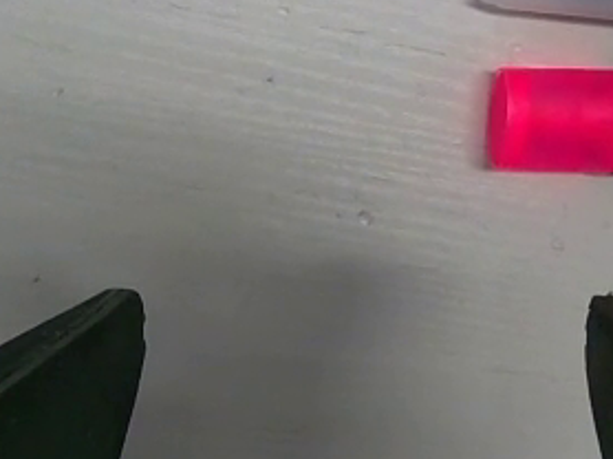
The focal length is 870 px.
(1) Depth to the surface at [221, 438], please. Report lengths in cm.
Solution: 24.3 centimeters
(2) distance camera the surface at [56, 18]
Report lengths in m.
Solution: 0.210 meters
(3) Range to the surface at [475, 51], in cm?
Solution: 21.7 centimeters
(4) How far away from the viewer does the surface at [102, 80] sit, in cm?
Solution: 21.4 centimeters
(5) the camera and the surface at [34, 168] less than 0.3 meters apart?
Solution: yes
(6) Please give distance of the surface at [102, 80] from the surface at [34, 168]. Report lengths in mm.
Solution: 28 millimeters
